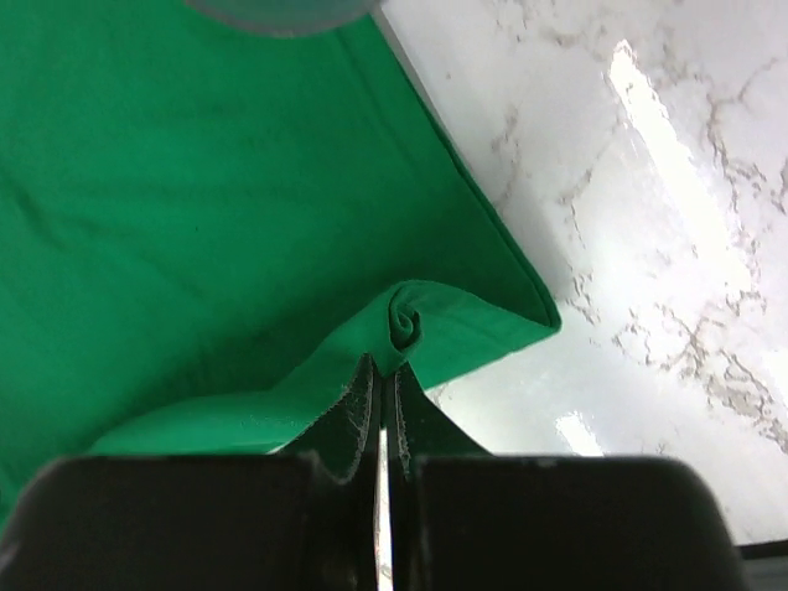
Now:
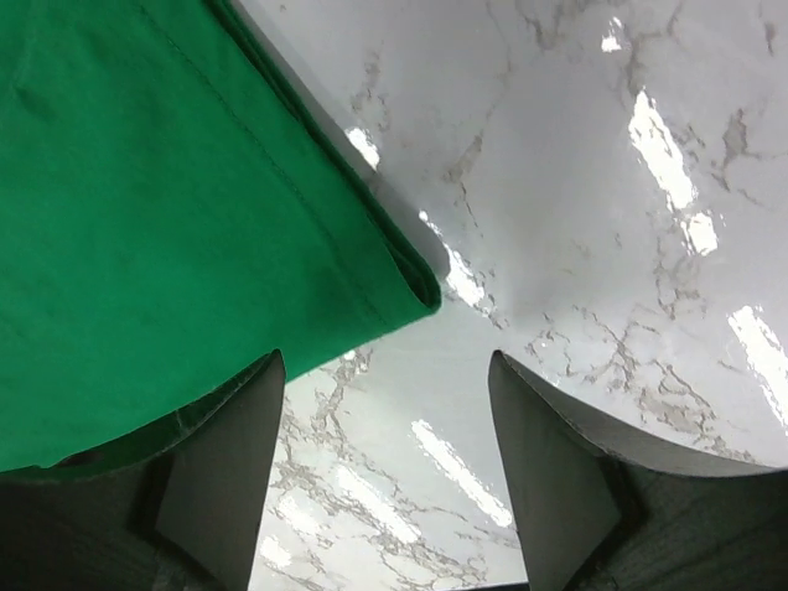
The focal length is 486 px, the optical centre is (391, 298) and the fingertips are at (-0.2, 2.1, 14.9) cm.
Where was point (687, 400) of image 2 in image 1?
[748, 386]
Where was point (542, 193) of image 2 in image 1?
[635, 214]
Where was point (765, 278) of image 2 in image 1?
out of view
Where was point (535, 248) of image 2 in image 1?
[627, 256]
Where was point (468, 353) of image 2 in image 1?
[563, 344]
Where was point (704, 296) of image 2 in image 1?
[764, 297]
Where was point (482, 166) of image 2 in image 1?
[589, 193]
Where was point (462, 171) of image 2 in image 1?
[573, 196]
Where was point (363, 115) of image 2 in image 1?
[500, 154]
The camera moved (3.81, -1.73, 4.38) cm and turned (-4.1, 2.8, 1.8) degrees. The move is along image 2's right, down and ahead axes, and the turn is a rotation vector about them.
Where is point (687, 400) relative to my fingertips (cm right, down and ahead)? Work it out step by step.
In image 1: (748, 386)
Lens distortion: small
Corrected for the turn = (748, 386) rotated by (4.1, -2.8, -1.8) degrees = (712, 338)
Parallax in y = 338 - 400 = -62 px
Pixels from centre = 338 - 298 = 40 px
Depth = (focal length × move down - pixels from centre × move ahead) / parallax = (486 × (-1.73) - 40 × 4.38) / (-62) = (-840.78 - 175.2) / (-62) = -1015.98 / (-62) = 16.4 cm
Right of the camera ≈ 10.1 cm
Down from the camera ≈ 3.5 cm
Offset = (right, down, depth) - fingertips = (10.1, 3.5, 16.4) - (-0.2, 2.1, 14.9) = (10.3, 1.4, 1.5) cm
Would closing now pinch that exact spot? no
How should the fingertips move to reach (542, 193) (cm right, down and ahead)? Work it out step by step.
In image 1: (635, 214)
Lens distortion: small
Corrected for the turn = (635, 214) rotated by (4.1, -2.8, -1.8) degrees = (606, 173)
Parallax in x = 606 - 542 = 64 px
Pixels from centre = 606 - 391 = 215 px
Depth = (focal length × move right - pixels from centre × move ahead) / parallax = (486 × 3.81 - 215 × 4.38) / 64 = (1851.66 - 941.7) / 64 = 909.96 / 64 = 14.2 cm
Right of the camera = (x - centre x) × depth / focal length = (542 - 391) × 14.2 / 486 = 4.4 cm
Down from the camera = (y - centre y) × depth / focal length = (193 - 298) × 14.2 / 486 = -3.1 cm
Offset = (right, down, depth) - fingertips = (4.4, -3.1, 14.2) - (-0.2, 2.1, 14.9) = (4.6, -5.2, -0.7) cm
Would closing now pinch that exact spot? no
